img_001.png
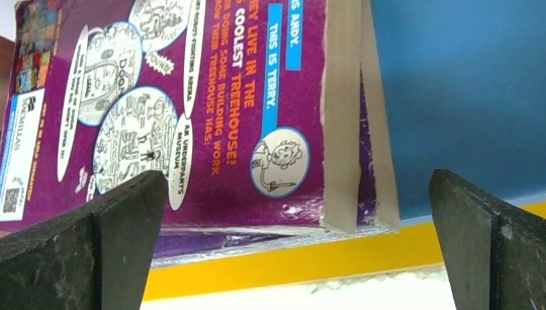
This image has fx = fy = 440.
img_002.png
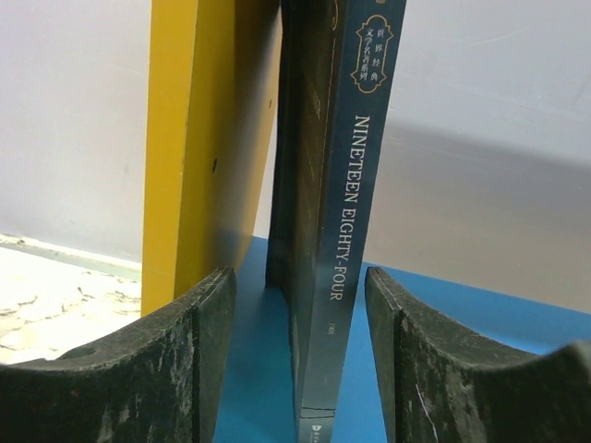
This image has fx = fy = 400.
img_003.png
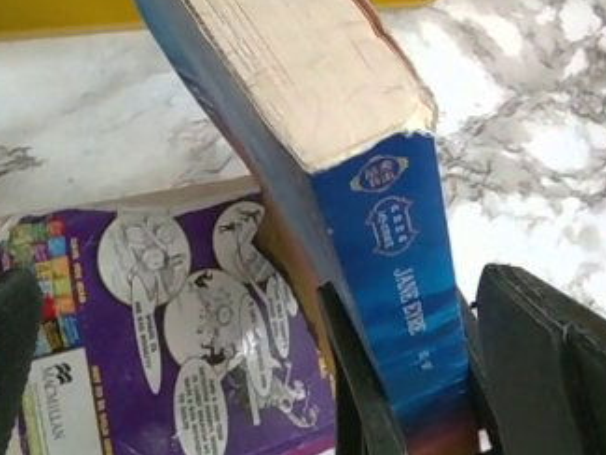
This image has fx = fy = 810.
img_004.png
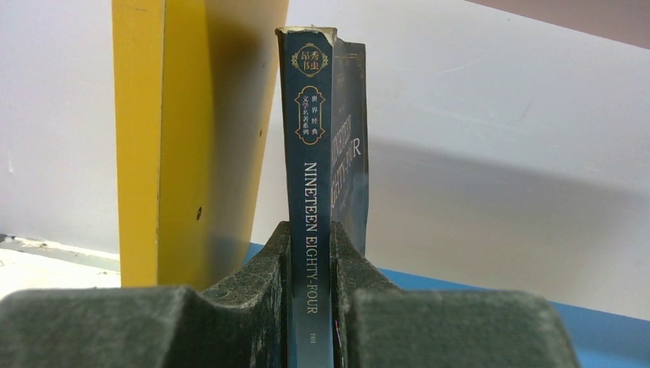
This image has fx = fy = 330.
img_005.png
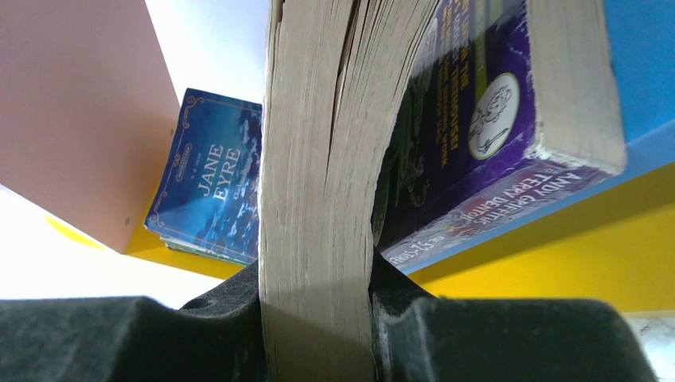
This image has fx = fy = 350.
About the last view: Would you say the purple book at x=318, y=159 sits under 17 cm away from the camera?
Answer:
yep
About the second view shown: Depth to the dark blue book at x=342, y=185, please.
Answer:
12 cm
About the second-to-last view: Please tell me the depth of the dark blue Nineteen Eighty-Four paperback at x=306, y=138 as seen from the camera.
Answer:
11 cm
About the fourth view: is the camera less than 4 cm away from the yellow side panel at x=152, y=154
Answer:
nope
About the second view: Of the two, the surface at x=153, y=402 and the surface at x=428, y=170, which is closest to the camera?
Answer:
the surface at x=153, y=402
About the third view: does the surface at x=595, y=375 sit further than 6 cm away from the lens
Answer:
yep
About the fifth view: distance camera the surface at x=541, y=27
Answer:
8 cm
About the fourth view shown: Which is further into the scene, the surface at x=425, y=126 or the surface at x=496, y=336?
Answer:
the surface at x=425, y=126
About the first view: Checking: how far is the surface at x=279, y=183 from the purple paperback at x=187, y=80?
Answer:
6 cm
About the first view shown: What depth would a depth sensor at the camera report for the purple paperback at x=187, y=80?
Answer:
18 cm
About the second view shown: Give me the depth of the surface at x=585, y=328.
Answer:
34 cm
